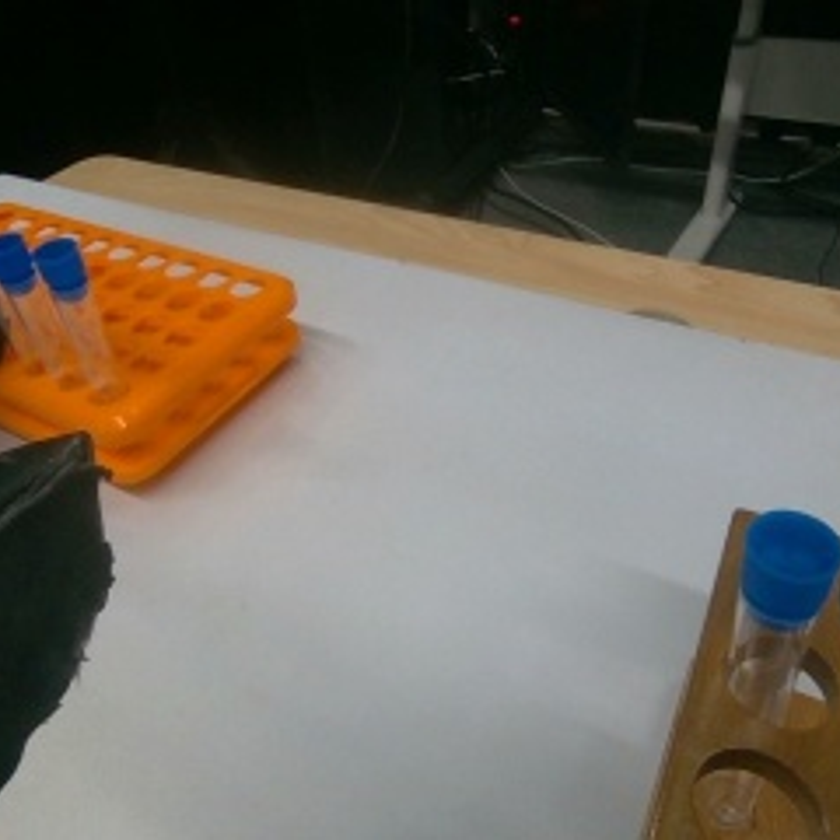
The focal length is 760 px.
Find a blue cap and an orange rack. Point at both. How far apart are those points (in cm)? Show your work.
Blue cap: at (796, 547), depth ≈ 13.6 cm
Orange rack: at (197, 323), depth ≈ 35.2 cm
Offset in the image plane ≈ 17.6 cm
Depth offset = 35.2 - 13.6 = 21.6 cm
Distance = √(offset in the image plane² + depth offset²) = √(17.6² + 21.6²) = 27.9 cm
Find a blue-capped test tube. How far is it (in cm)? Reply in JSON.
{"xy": [57, 253], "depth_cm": 27.4}
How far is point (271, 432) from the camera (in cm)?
36.2
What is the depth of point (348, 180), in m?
1.67
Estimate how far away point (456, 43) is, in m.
1.75
